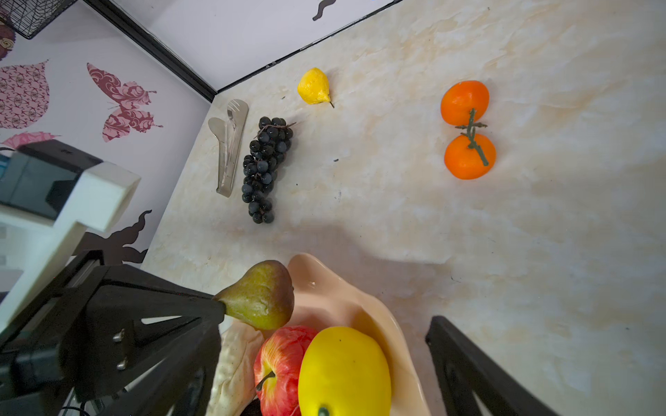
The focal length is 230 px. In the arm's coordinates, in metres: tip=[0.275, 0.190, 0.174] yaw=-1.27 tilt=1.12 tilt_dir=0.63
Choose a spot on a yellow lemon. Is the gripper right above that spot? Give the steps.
Yellow lemon: pixel (343, 379)
Going straight down, the gripper lands at: (396, 337)
Offset right in the image: about -0.030 m
Offset up in the image: about -0.021 m
Image right, in the arm's axes = (cos(yaw), sin(yaw)) = (cos(-1.27), sin(-1.27)) = (0.296, -0.955)
Image up, in the arm's axes = (-sin(yaw), cos(yaw)) = (0.955, 0.296)
Move = offset right * image right + offset up * image up = -0.030 * (0.296, -0.955) + (-0.021) * (0.955, 0.296) = (-0.029, 0.022) m
New position = tip + move = (0.275, 0.190) + (-0.029, 0.022) = (0.246, 0.212) m
Distance to move = sqrt((-0.029)^2 + 0.022^2) = 0.036 m
Lined up (within 0.02 m)? 0.036 >= 0.02, so no
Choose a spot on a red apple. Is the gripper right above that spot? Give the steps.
Red apple: pixel (278, 360)
Going straight down, the gripper lands at: (396, 337)
Offset right in the image: about -0.103 m
Offset up in the image: about -0.013 m
Image right, in the arm's axes = (cos(yaw), sin(yaw)) = (cos(-1.27), sin(-1.27)) = (0.296, -0.955)
Image up, in the arm's axes = (-sin(yaw), cos(yaw)) = (0.955, 0.296)
Move = offset right * image right + offset up * image up = -0.103 * (0.296, -0.955) + (-0.013) * (0.955, 0.296) = (-0.043, 0.095) m
New position = tip + move = (0.275, 0.190) + (-0.043, 0.095) = (0.232, 0.285) m
Distance to move = sqrt((-0.043)^2 + 0.095^2) = 0.104 m
Lined up (within 0.02 m)? 0.104 >= 0.02, so no
